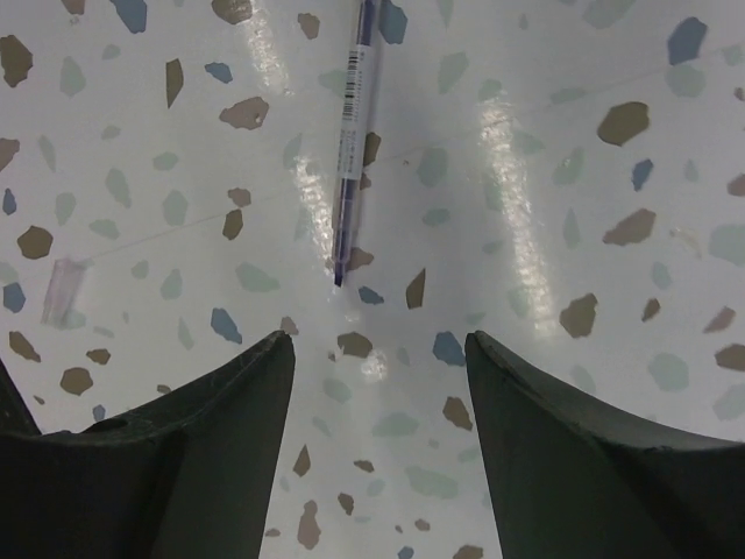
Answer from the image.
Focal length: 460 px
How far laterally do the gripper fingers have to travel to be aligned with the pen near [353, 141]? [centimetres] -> left: 1.0
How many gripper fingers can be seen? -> Two
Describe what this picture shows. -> Two dark gripper fingers reach over a white speckled surface where a pen with a barcode label lies, with a small translucent pinkish piece off to the left.
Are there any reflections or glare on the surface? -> Yes, bright streaks of reflected light show on the shiny surface.
